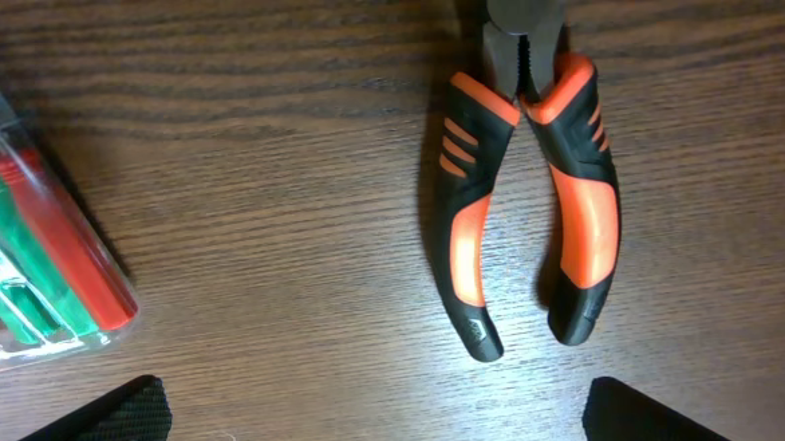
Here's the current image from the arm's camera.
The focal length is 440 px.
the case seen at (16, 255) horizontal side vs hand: Left.
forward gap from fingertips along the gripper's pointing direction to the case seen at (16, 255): 1.3 inches.
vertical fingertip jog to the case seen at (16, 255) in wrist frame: Up 0.7 inches.
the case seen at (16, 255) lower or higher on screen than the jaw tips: Higher.
